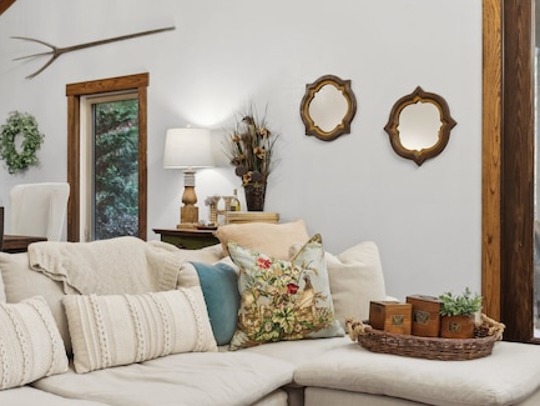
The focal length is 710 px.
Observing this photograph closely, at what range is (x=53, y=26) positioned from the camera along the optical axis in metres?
6.43

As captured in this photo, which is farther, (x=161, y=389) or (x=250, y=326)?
(x=250, y=326)

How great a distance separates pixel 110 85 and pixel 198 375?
4032 millimetres

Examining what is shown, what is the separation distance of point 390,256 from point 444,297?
5.50 feet

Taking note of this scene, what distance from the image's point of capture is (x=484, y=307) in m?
3.95

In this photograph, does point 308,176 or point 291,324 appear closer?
point 291,324

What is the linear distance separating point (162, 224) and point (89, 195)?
116 cm

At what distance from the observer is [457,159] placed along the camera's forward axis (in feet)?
13.3

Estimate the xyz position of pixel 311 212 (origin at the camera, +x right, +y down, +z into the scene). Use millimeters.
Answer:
(271, 66, 4675)

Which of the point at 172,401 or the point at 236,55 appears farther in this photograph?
the point at 236,55

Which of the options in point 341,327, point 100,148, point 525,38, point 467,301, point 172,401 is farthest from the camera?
point 100,148

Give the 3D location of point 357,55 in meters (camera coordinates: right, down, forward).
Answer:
(0.55, -0.92, 4.45)

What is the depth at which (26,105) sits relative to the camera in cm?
664

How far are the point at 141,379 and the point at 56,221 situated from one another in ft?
9.44

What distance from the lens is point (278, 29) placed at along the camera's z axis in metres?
4.85

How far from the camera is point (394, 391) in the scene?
7.76 feet

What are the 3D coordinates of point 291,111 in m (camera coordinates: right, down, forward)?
(0.14, -0.61, 4.78)

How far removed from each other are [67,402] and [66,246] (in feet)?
2.66

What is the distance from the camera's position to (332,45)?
15.0 feet

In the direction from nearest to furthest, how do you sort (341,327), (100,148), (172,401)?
1. (172,401)
2. (341,327)
3. (100,148)

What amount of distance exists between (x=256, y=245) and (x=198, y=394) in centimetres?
145

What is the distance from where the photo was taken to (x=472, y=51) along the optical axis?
13.2ft

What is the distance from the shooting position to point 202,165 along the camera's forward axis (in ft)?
16.5
